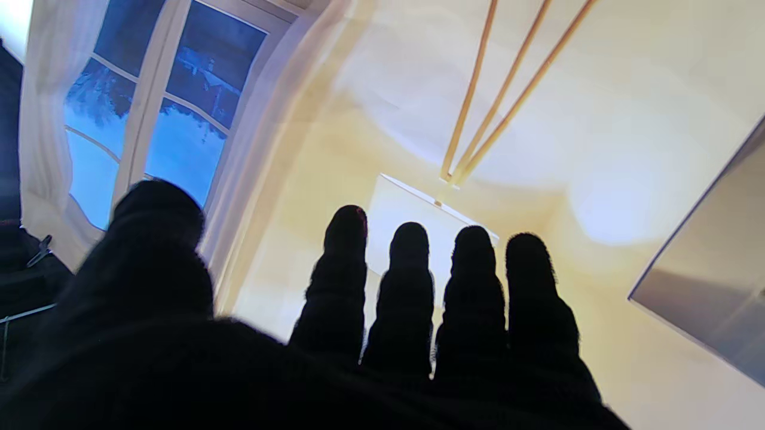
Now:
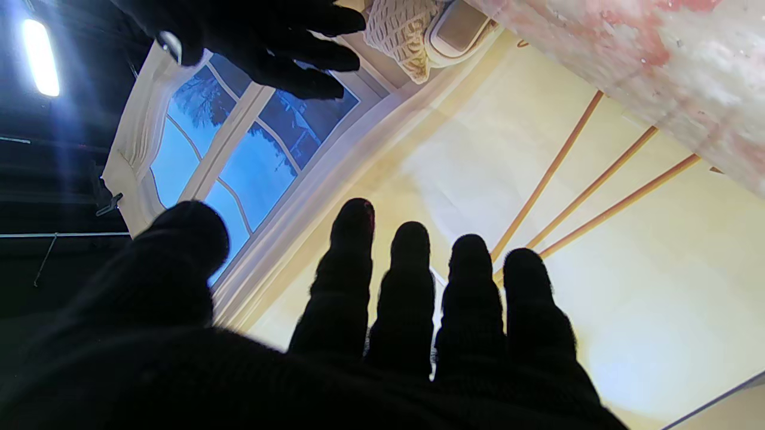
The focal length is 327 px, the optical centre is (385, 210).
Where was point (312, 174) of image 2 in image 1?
[242, 128]
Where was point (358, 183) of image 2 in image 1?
[293, 120]
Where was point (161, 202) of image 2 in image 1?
[93, 225]
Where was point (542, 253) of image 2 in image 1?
[500, 128]
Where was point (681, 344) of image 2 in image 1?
[656, 160]
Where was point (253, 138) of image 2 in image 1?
[167, 117]
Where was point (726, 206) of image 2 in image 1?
[661, 2]
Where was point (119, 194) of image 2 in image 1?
[47, 237]
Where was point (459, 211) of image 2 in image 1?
[405, 111]
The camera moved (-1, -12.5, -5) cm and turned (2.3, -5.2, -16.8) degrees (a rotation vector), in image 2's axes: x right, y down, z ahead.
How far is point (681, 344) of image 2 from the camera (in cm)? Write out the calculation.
Match in image 1: (656, 160)
Lens distortion: small
With the camera's turn undone = (656, 160) rotated by (-2.3, 5.2, 16.8) degrees = (711, 261)
Parallax in y = 261 - 344 = -83 px
Pixels from centre = 261 - 210 = 51 px
Depth = (focal length * move down - pixels from centre * move ahead) / parallax = (327 * (-12.5) - 51 * (-5)) / (-83) = (-4087.5 - (-255)) / (-83) = -3832.5 / (-83) = 46.2 cm
